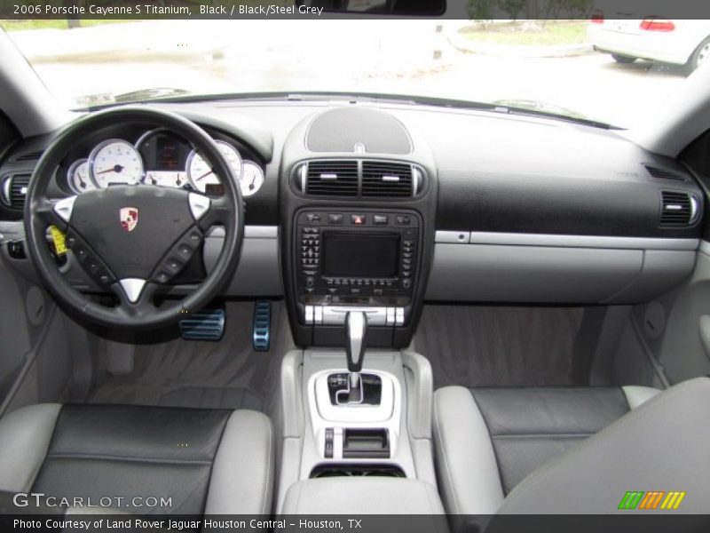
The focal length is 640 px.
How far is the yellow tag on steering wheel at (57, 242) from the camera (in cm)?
182.1
